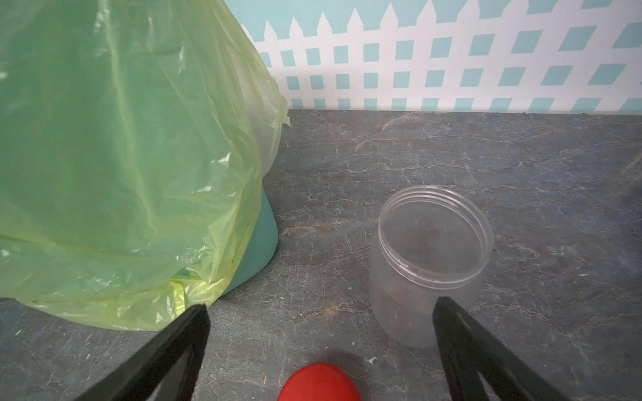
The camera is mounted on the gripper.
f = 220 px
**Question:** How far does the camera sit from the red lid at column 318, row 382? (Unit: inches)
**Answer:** 6.9 in.

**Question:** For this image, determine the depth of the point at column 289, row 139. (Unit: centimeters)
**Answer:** 45.4 cm.

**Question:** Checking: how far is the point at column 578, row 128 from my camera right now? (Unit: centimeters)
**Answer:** 33.9 cm.

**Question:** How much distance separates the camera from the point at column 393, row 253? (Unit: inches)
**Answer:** 5.2 in.

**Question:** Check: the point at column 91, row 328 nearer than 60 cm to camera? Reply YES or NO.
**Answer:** YES.

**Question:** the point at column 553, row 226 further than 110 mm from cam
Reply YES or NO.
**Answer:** YES.

